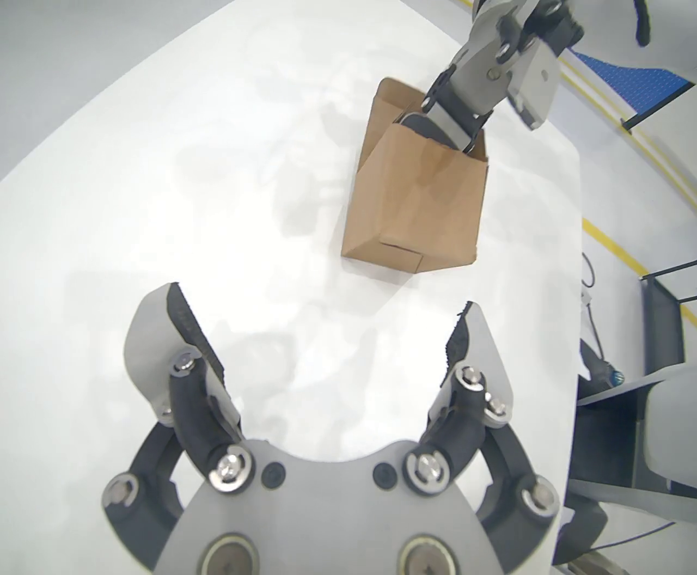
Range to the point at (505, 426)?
around 0.077 m
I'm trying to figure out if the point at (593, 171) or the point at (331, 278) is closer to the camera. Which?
the point at (331, 278)
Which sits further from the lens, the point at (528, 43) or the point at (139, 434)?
the point at (139, 434)
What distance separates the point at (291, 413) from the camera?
around 0.193 m
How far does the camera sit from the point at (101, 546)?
around 0.135 m
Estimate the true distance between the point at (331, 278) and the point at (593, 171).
around 2.408 m
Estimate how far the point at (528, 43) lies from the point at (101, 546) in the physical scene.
around 0.370 m
